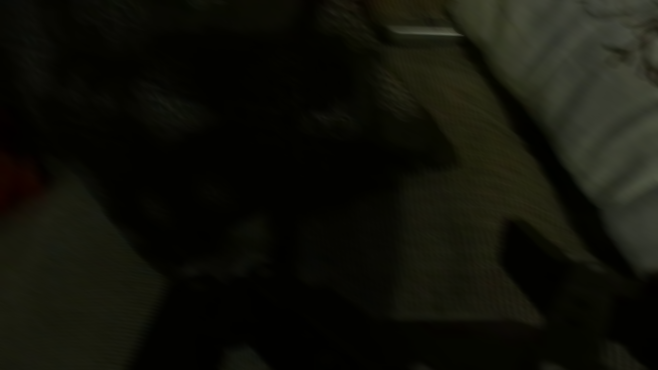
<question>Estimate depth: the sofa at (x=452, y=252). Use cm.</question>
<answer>about 33.5 centimetres</answer>
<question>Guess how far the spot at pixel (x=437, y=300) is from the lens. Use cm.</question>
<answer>about 32.6 centimetres</answer>
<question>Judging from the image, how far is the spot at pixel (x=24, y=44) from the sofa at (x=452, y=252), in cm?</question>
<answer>about 45.6 centimetres</answer>
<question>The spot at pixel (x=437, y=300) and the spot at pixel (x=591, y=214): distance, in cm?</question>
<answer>about 15.7 centimetres</answer>
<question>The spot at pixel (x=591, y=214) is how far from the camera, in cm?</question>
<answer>about 33.2 centimetres</answer>
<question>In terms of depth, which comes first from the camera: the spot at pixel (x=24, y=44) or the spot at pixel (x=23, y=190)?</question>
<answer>the spot at pixel (x=24, y=44)</answer>
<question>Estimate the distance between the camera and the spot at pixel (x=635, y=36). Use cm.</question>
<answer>about 29.2 centimetres</answer>
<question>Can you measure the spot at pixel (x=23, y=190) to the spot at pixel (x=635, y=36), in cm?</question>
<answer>about 90.9 centimetres</answer>
